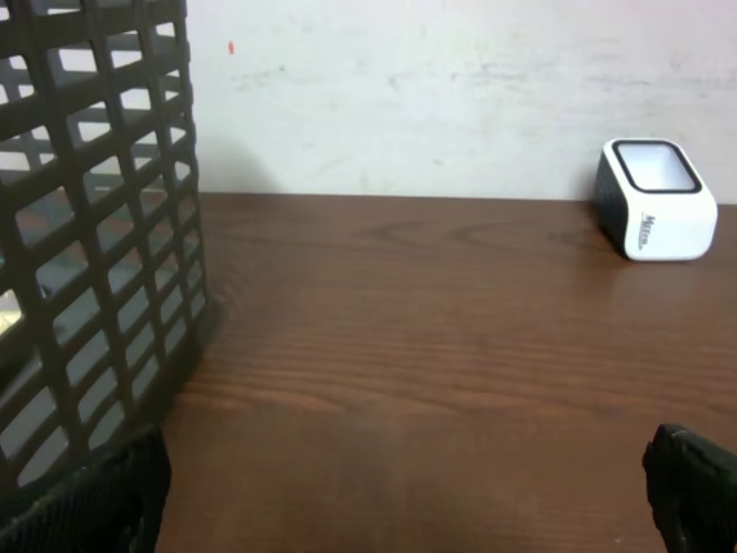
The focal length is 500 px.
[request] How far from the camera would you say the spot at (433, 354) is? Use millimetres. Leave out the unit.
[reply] 363
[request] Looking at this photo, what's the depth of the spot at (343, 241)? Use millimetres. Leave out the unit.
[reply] 508
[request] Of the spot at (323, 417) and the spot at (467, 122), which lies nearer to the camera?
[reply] spot at (323, 417)
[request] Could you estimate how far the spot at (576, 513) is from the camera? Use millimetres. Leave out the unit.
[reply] 254
